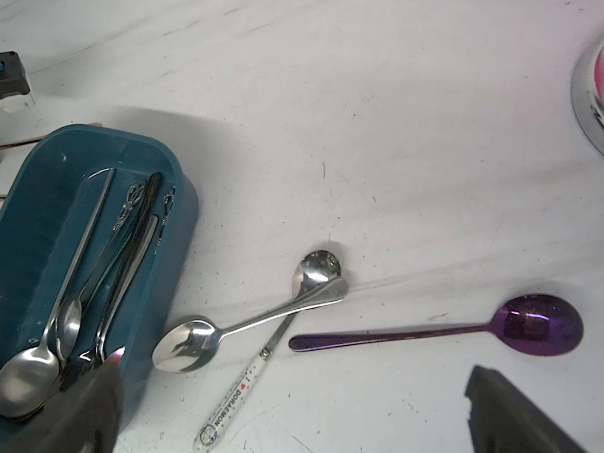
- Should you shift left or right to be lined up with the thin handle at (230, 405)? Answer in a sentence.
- The thin handle at (230, 405) lies to the gripper's left.
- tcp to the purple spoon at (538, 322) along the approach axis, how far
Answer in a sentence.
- The purple spoon at (538, 322) lies ahead of the gripper tips, along the gripper axis, by 0.132m.
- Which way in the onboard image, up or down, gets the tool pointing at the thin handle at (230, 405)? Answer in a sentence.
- For the fingers to point right at the thin handle at (230, 405), the wrist-cam view says move down.
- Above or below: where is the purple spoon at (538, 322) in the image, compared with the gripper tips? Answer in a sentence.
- The purple spoon at (538, 322) appears above the gripper tips in the image.
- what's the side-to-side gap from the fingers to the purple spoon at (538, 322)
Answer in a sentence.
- Measured left/right from the fingertips, the purple spoon at (538, 322) sits 0.169m right.
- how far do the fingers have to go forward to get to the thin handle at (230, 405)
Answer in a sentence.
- Along where the gripper points, the separation between its tips and the thin handle at (230, 405) is 0.133m.
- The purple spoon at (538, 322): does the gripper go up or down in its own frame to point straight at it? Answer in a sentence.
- In gripper coordinates, the vertical direction toward the purple spoon at (538, 322) is down.
